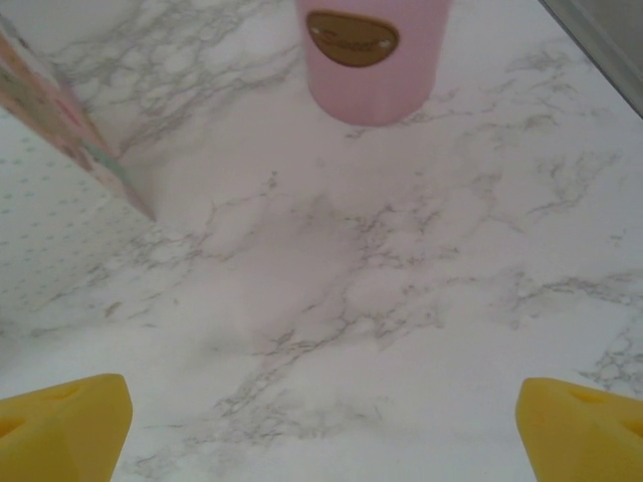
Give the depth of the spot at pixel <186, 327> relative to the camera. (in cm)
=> 27.9 centimeters
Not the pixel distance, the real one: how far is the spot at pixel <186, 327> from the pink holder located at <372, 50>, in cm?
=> 22.0 centimeters
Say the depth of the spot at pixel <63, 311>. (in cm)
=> 29.2 centimeters
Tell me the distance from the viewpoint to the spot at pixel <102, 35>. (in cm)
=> 37.3 centimeters
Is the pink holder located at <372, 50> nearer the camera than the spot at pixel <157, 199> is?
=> Yes
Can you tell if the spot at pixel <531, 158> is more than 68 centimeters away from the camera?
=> No
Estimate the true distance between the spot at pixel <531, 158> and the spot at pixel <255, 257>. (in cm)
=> 21.7 centimeters
